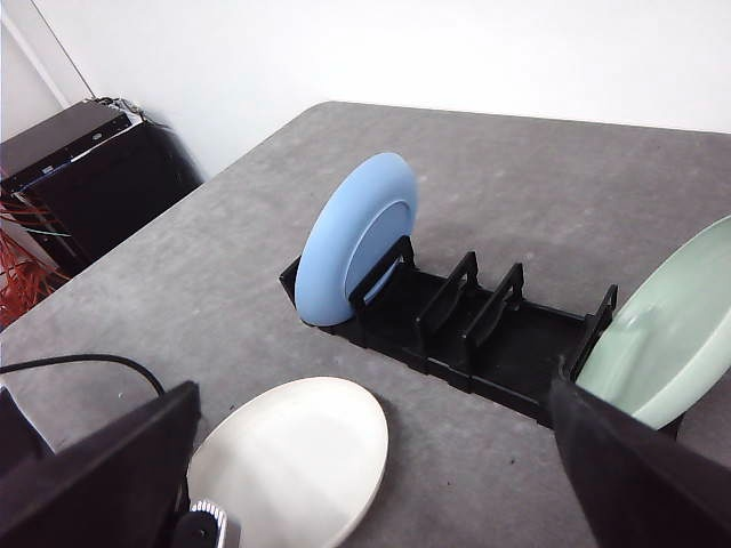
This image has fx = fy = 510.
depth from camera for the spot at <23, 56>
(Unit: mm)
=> 2025 mm
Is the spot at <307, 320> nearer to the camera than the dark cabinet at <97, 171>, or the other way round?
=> the spot at <307, 320>
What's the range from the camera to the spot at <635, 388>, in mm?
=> 407 mm
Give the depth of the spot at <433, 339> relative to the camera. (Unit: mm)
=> 525 mm
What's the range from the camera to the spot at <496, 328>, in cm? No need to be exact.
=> 53 cm
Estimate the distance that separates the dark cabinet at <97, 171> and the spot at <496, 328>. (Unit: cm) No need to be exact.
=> 167 cm
